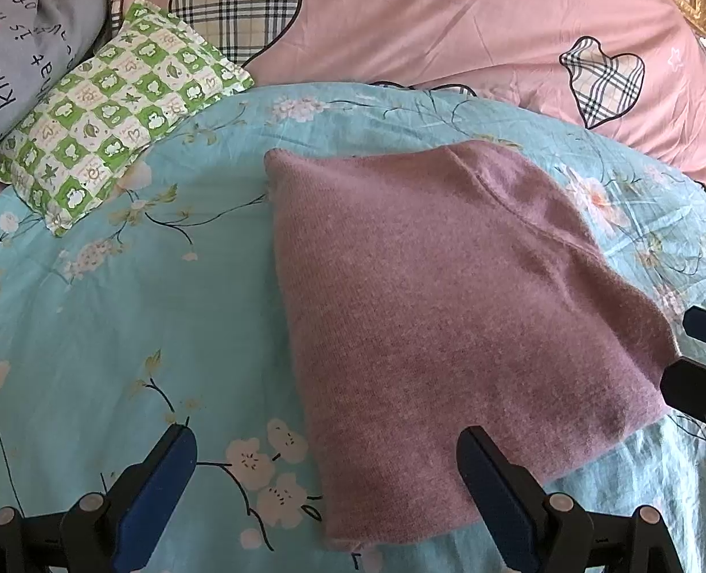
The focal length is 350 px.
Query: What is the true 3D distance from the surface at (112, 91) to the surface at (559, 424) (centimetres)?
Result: roughly 56.9 cm
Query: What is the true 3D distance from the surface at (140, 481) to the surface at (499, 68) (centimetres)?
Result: roughly 63.1 cm
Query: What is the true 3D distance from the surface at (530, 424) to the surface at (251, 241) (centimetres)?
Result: roughly 24.4 cm
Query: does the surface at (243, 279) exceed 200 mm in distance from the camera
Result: yep
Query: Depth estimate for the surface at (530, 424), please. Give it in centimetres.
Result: roughly 14.2 cm
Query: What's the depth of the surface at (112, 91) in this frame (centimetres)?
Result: roughly 34.0 cm
